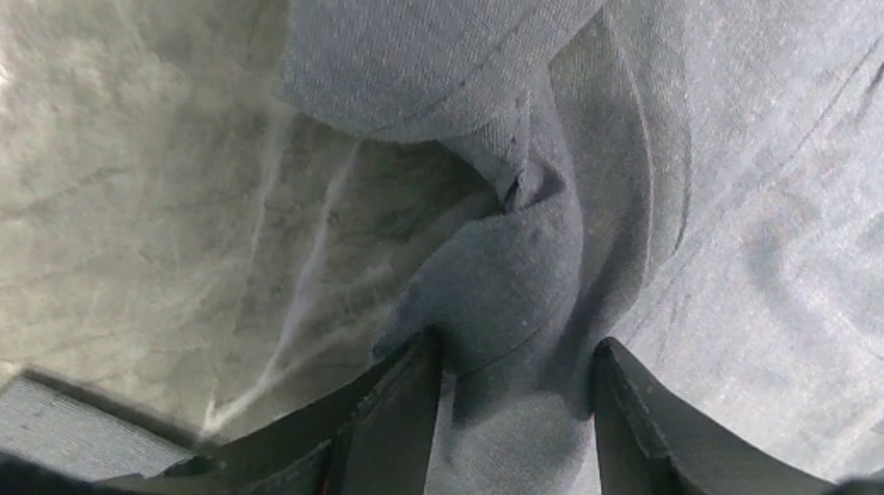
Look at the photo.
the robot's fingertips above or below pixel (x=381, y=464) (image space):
above
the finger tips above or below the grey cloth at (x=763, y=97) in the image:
below
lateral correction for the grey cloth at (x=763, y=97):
right
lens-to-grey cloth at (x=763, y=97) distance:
6.0 inches
